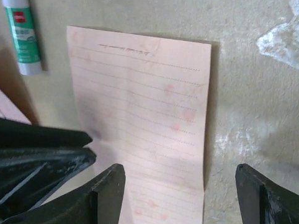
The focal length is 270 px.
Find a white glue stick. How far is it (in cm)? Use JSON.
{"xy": [20, 28], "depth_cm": 23.5}
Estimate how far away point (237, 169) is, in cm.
15.8
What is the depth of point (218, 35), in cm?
14.6
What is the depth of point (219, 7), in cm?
13.9
